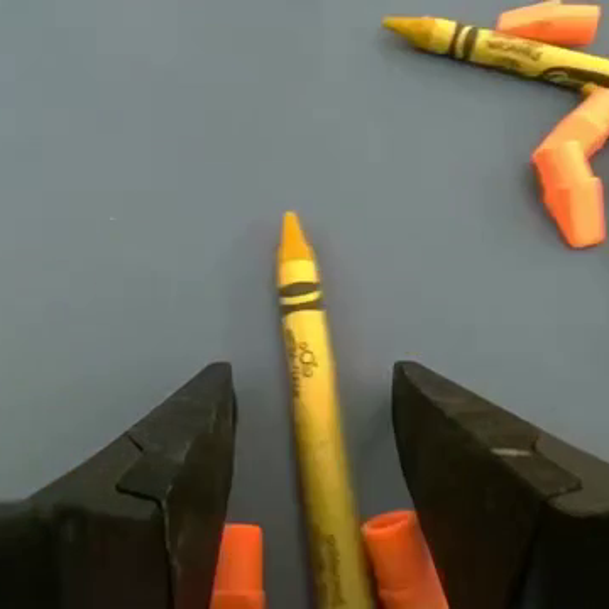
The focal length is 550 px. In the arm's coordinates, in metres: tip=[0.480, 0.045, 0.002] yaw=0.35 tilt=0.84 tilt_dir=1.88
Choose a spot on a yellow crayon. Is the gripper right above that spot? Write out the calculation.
Yellow crayon: pixel (305, 364)
Spot straight below the gripper: (311, 396)
Gap right in the image: about -0.002 m
Gap up in the image: about 0.005 m
Image right, in the arm's axes = (cos(yaw), sin(yaw)) = (cos(0.35), sin(0.35)) = (0.939, 0.343)
Image up, in the arm's axes = (-sin(yaw), cos(yaw)) = (-0.343, 0.939)
Move = gap right * image right + gap up * image up = -0.002 * (0.939, 0.343) + 0.005 * (-0.343, 0.939) = (-0.004, 0.004) m
Target = tip + move = (0.480, 0.045) + (-0.004, 0.004) = (0.476, 0.049) m
Distance to move = sqrt((-0.004)^2 + 0.004^2) = 0.006 m
Lined up (within 0.02 m)? 0.006 < 0.02, so yes
